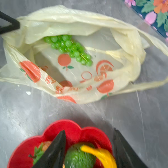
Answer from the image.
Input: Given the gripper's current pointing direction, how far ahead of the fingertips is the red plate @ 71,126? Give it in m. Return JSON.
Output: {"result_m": 0.093}
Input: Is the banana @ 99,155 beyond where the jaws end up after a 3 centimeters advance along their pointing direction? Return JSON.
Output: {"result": true}
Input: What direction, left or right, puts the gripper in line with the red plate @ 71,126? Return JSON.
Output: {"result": "left"}
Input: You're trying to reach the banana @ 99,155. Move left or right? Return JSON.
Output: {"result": "right"}
